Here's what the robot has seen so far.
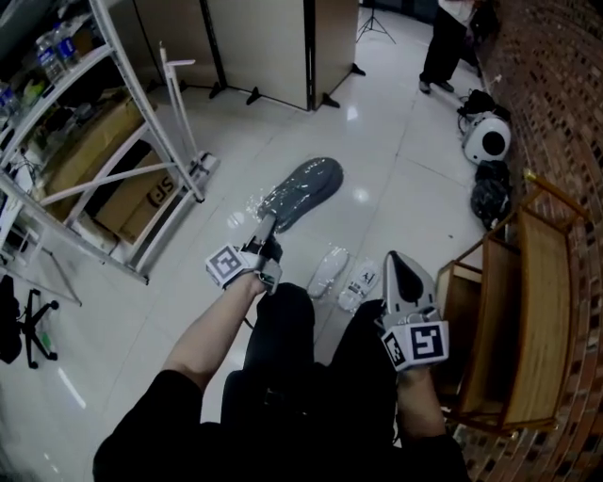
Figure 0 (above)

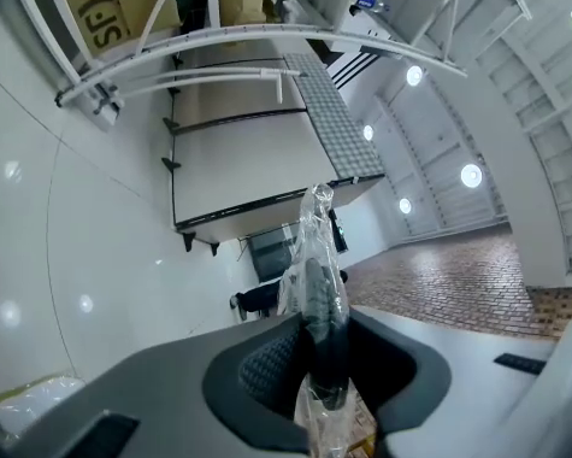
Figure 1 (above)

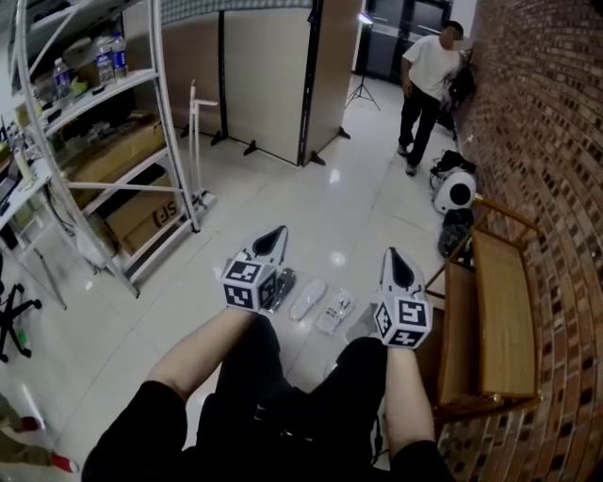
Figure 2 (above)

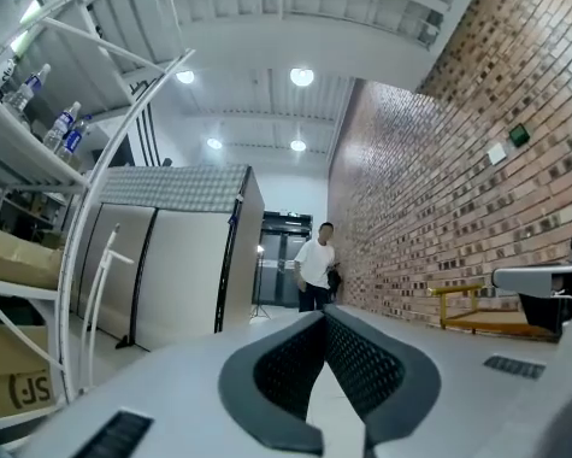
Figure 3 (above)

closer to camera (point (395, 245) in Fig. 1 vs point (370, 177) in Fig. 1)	point (370, 177) in Fig. 1
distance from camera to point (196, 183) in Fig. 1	1.33 m
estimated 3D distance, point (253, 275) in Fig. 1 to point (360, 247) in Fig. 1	3.65 m
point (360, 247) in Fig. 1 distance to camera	5.95 m
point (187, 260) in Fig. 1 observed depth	1.35 m
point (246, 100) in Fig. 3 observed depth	4.95 m
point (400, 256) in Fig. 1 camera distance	4.20 m
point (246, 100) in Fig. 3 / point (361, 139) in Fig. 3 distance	4.12 m
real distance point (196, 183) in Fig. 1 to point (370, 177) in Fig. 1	1.42 m
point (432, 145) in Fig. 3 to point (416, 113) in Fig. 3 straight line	0.45 m
